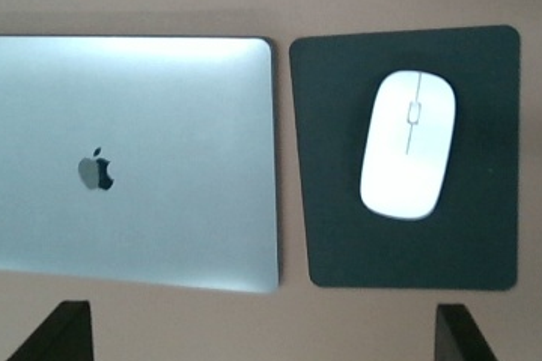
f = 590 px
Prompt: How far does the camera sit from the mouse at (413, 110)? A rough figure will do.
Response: From the lens, the mouse at (413, 110) is about 41 centimeters away.

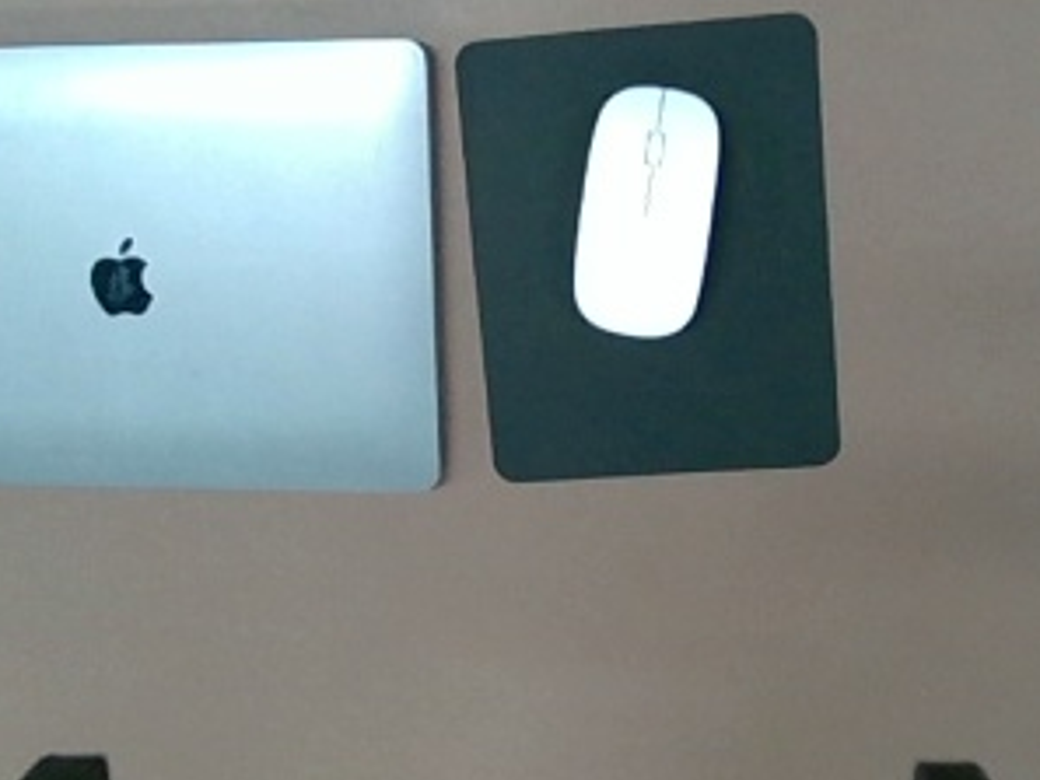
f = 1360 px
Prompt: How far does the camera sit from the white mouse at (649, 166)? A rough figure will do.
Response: From the lens, the white mouse at (649, 166) is about 60 centimeters away.

